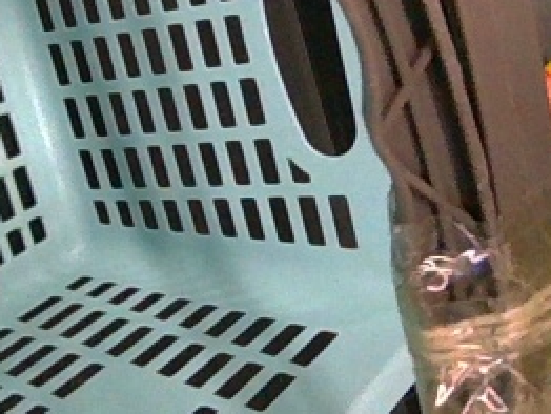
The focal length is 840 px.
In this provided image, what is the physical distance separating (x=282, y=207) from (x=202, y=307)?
57mm

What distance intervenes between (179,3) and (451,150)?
10.83 inches

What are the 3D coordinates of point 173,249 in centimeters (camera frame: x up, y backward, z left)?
(-2.0, -41.8, 5.0)

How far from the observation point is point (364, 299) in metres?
0.359

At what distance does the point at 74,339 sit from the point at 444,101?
0.985 ft

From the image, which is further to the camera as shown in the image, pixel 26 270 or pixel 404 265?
pixel 26 270

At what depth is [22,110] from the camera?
1.360 feet

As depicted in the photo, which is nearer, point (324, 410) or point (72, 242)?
point (324, 410)

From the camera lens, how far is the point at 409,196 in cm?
10.7

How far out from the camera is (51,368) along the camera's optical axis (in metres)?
0.358

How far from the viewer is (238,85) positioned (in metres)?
0.366

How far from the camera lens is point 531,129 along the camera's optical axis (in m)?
0.110

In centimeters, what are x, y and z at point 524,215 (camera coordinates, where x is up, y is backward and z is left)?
(-0.1, -11.1, -3.2)

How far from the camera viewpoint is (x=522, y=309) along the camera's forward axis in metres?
0.114

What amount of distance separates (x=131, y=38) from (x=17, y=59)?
0.068 metres

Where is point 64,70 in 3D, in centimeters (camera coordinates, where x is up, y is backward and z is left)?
(6.8, -40.9, 10.5)

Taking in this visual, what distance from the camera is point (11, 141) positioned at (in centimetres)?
41.2

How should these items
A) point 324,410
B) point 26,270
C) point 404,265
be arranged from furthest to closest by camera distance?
point 26,270, point 324,410, point 404,265

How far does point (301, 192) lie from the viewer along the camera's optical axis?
1.229 ft

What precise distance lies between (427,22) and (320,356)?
0.804 feet

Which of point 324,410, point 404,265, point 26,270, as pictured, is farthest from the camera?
point 26,270

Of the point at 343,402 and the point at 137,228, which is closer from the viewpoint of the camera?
the point at 343,402
